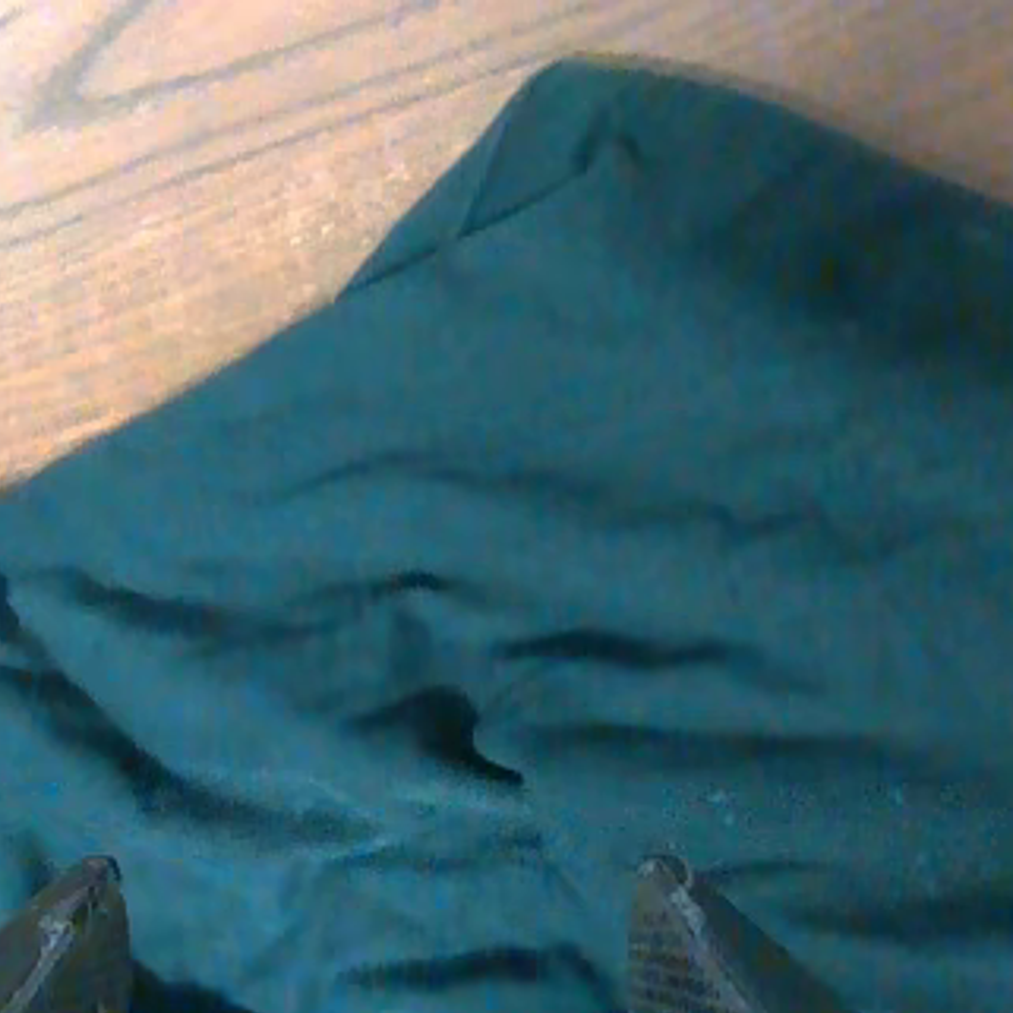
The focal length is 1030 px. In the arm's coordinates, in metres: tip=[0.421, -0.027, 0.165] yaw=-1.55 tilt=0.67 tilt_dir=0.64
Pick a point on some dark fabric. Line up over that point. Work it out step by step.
Dark fabric: pixel (781, 534)
Spot straight below the gripper: (671, 774)
Gap right in the picture ≈ 0.027 m
Gap up in the picture ≈ 0.057 m
Picture right, in the arm's axes = (cos(yaw), sin(yaw)) = (cos(-1.55), sin(-1.55)) = (0.021, -1.000)
Picture up, in the arm's axes = (-sin(yaw), cos(yaw)) = (1.000, 0.021)
Move = gap right × picture right + gap up × picture up = 0.027 × (0.021, -1.000) + 0.057 × (1.000, 0.021) = (0.058, -0.026) m
Goal = tip + move = (0.421, -0.027) + (0.058, -0.026) = (0.479, -0.053) m
Length of the move = √(0.058² + (-0.026)²) = 0.064 m
Lined up before the move (within 0.02 m)? 0.064 ≥ 0.02, so no
